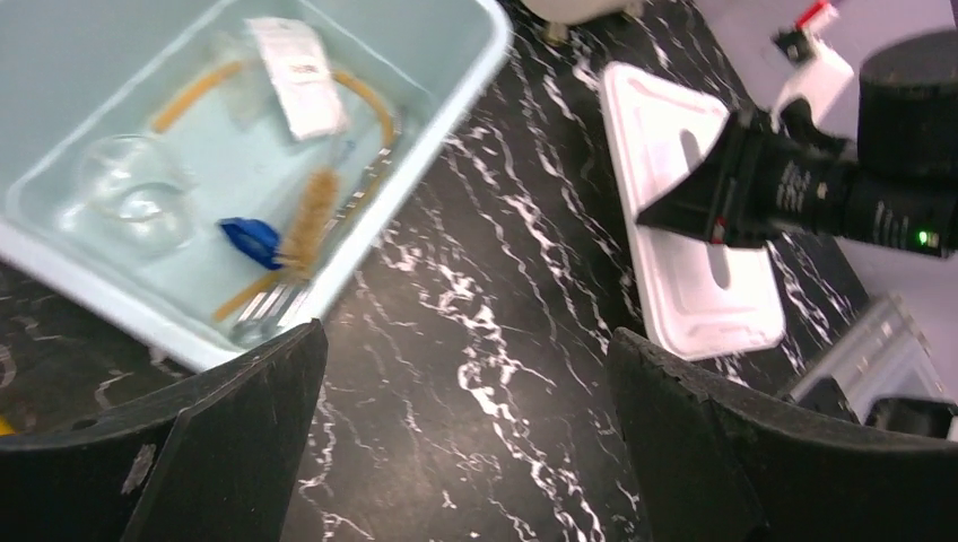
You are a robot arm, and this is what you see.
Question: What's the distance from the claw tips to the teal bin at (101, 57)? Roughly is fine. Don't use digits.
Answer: three hundred seven millimetres

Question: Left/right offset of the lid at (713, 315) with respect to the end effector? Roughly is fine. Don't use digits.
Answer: two hundred thirty millimetres right

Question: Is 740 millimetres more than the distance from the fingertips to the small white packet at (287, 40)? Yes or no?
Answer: yes

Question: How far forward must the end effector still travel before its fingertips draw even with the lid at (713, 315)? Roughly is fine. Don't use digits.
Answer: one hundred eighty-one millimetres

